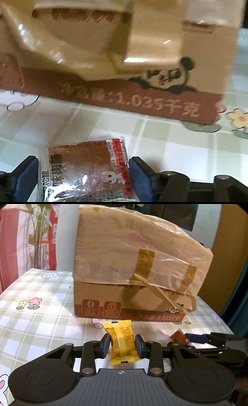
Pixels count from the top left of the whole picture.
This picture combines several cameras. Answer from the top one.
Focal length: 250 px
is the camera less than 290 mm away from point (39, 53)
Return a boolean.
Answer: True
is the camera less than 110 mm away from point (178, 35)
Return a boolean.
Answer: False
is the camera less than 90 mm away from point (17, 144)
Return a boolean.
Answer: False
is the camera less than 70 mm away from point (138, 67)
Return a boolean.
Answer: False
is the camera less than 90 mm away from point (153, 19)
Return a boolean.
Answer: False
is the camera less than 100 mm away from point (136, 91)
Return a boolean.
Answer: False
